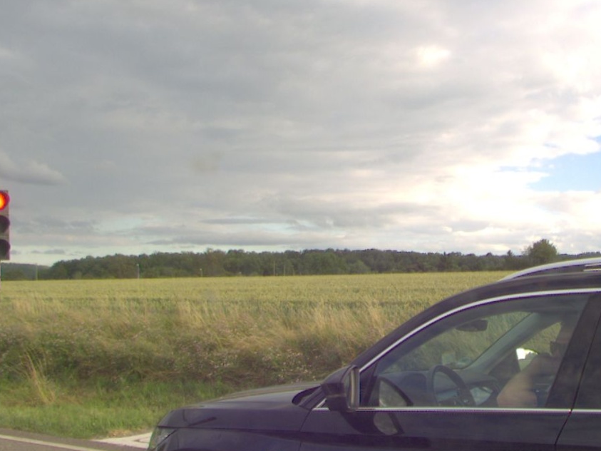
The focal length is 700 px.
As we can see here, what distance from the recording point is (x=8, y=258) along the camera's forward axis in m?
12.1

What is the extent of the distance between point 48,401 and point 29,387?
9.61ft

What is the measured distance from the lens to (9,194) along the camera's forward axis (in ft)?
39.6

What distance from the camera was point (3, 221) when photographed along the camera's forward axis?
12.1m

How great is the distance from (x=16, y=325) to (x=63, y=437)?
33.4 feet

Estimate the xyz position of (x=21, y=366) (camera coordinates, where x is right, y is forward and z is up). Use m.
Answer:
(-6.31, 16.46, -3.15)

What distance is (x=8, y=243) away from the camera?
12.0m

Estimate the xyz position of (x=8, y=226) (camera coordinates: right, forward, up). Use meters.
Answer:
(-4.72, 12.12, -0.07)

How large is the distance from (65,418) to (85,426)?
0.44 metres

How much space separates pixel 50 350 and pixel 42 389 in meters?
3.08

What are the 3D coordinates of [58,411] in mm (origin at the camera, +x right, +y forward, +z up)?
(-3484, 10369, -2628)

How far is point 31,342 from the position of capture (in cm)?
1681

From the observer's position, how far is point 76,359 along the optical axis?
50.8 feet

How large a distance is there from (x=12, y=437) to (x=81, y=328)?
25.0ft

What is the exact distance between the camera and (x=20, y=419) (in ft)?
31.7

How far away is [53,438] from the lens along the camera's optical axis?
27.9 ft

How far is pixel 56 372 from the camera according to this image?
15493 mm
